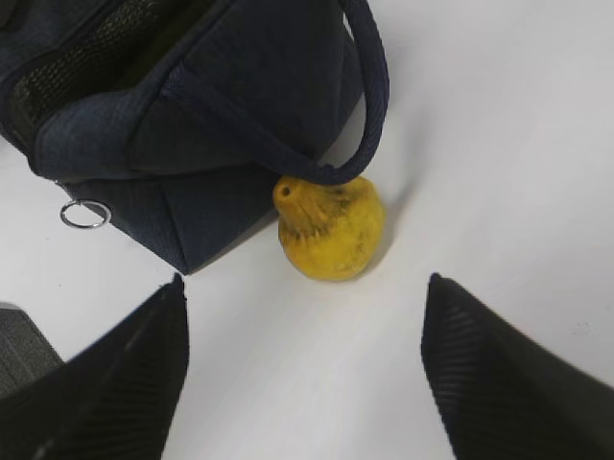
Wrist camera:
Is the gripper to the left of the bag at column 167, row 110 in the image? No.
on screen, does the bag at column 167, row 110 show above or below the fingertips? Above.
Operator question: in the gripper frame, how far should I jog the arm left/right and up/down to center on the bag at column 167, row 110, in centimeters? 5.9 centimeters to the left; 2.7 centimeters up.
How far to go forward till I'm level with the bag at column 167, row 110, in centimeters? 11.4 centimeters.
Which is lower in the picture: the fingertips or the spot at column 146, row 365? The spot at column 146, row 365.
